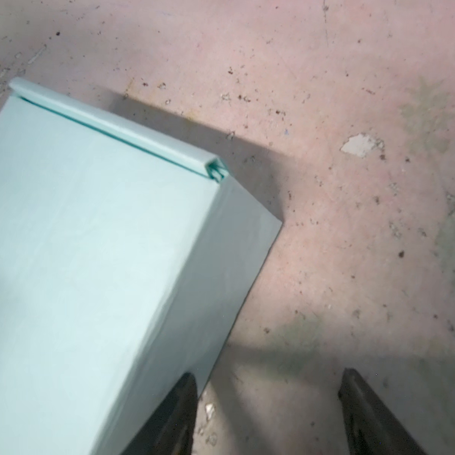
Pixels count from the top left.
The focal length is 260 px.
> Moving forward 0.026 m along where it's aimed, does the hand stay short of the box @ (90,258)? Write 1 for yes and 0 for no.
0
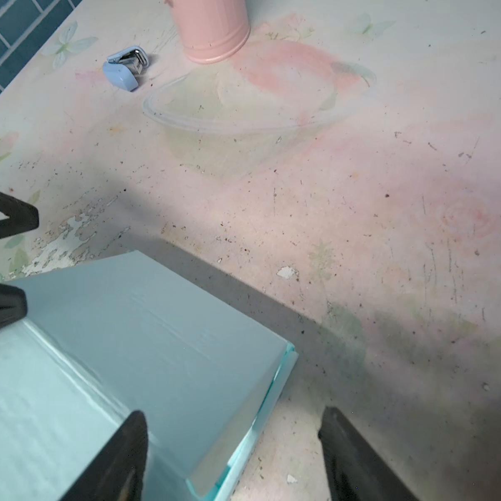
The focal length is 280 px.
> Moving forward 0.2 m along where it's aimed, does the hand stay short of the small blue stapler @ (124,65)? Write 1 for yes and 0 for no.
1
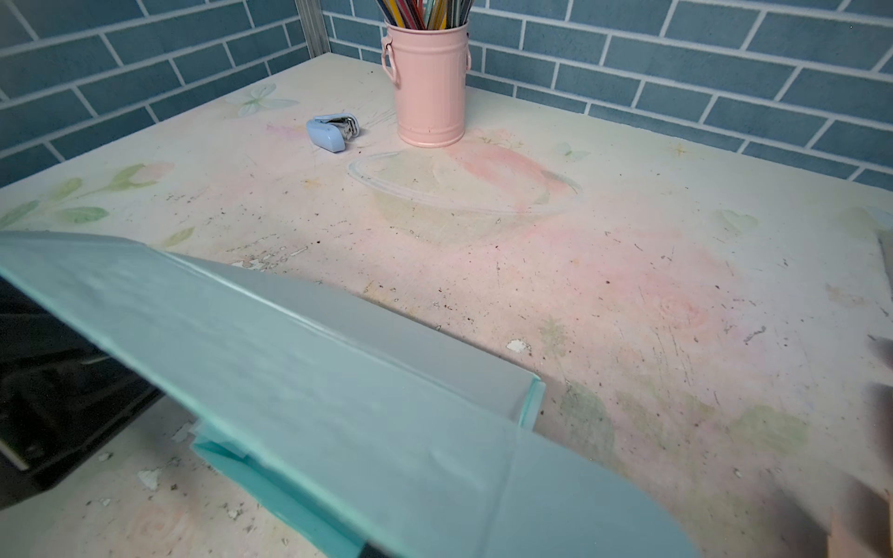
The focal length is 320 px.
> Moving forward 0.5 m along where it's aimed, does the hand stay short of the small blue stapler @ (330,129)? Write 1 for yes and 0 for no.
0
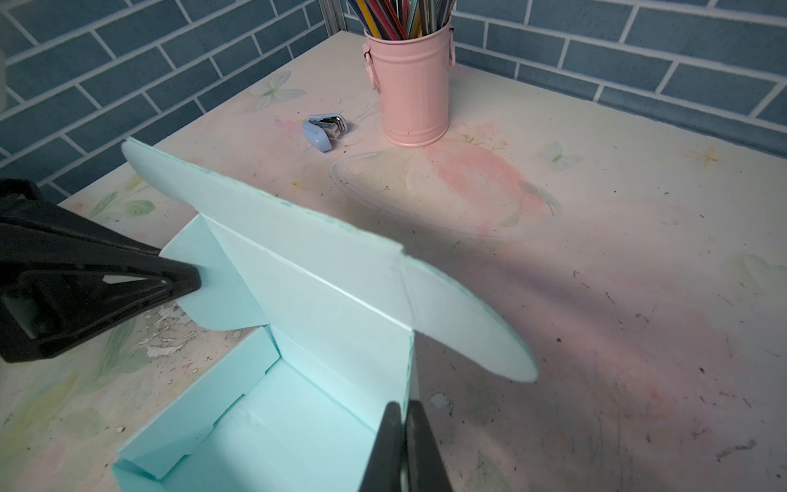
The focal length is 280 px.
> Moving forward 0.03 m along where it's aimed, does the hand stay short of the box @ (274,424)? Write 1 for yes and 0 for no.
1
